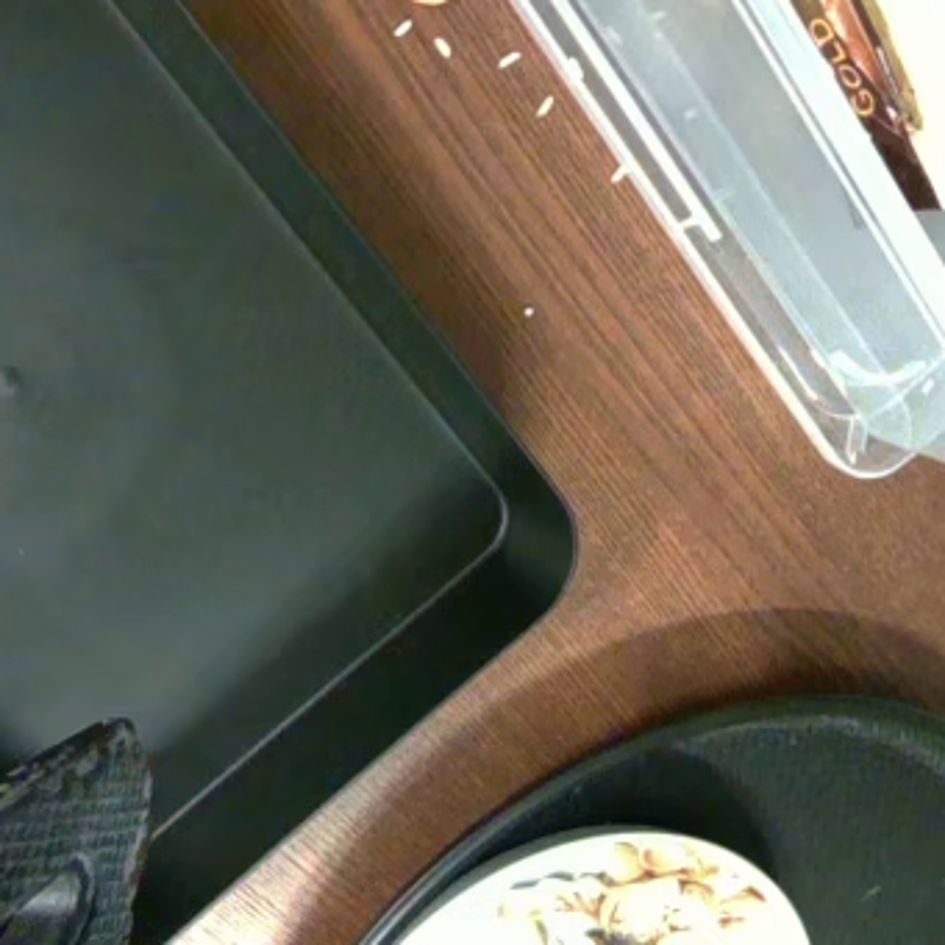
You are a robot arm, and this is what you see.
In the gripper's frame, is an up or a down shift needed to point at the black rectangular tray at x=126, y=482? Down.
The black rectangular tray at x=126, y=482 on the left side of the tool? yes
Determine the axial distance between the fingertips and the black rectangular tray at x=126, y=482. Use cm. Roughly 14.7 cm.
